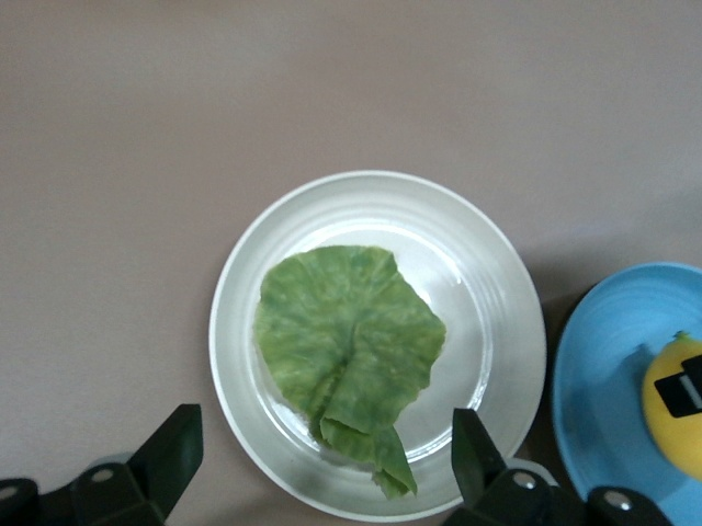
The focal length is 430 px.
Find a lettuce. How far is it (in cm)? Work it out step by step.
Position in the image: (346, 345)
Edges: (300, 412), (433, 314)
Size in the image = √((433 − 300)² + (412 − 314)²) = 165 px
Actual size ≈ 9.6 cm
Distance = focal length × actual size ÷ size in the image = 430 × 9.6 ÷ 165 = 25.0 cm
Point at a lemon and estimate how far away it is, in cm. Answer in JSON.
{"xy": [671, 409], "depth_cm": 24.3}
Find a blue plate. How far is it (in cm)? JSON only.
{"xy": [614, 362], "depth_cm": 28.7}
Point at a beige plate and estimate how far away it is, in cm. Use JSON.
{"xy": [489, 284], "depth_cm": 27.2}
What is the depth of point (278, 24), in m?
0.307
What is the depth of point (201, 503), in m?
0.222
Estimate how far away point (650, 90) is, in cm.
36.7
